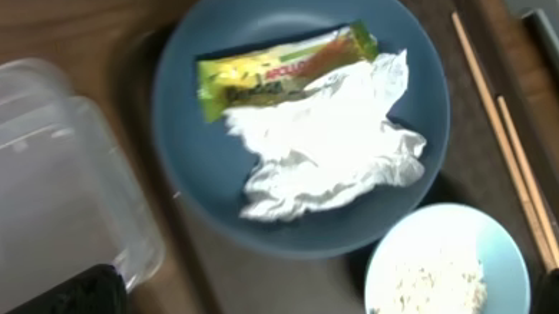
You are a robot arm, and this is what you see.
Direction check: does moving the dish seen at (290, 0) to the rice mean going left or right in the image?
Right

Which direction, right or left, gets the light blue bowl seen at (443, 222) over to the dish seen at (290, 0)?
Left

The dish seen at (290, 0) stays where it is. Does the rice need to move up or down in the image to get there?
Up

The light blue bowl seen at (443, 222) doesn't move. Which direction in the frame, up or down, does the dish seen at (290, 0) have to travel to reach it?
Down

